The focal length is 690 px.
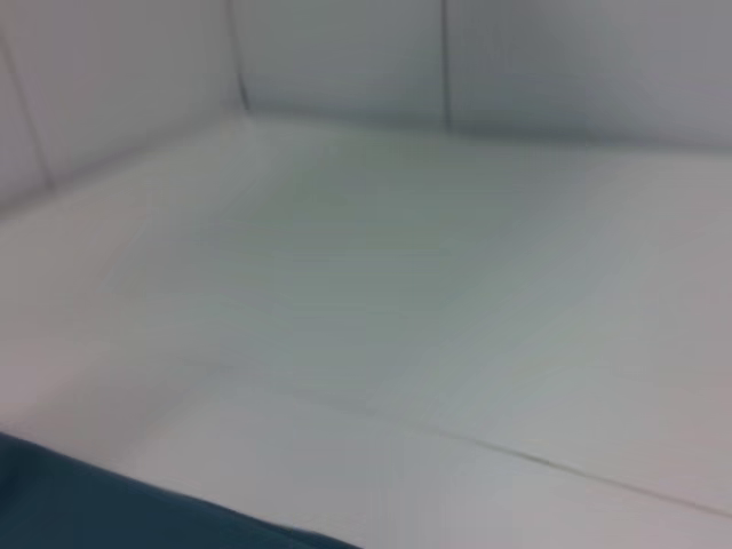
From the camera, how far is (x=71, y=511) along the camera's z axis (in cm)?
39.0

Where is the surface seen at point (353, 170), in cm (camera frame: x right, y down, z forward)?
(-2.2, -12.3, 81.1)

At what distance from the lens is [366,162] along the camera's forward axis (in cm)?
83.3

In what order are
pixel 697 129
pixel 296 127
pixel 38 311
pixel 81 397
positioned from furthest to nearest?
pixel 296 127 → pixel 697 129 → pixel 38 311 → pixel 81 397

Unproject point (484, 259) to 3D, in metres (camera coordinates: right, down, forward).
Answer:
(0.096, -0.015, 0.596)

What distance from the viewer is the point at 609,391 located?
0.433 meters

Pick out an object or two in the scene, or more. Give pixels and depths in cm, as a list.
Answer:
- shirt (103,509): 38.8 cm
- rest being table (400,286): 56.7 cm

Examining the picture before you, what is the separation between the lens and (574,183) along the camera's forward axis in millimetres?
725

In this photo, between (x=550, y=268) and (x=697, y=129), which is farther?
(x=697, y=129)

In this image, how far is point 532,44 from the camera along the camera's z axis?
86.0 cm

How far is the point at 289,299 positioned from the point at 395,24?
528 mm

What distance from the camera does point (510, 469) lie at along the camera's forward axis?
384 mm

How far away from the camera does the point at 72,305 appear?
1.909 feet

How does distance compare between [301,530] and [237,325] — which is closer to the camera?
[301,530]

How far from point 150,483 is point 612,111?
0.692 meters

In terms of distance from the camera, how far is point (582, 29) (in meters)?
0.823

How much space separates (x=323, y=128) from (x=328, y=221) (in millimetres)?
325

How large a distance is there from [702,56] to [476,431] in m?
0.572
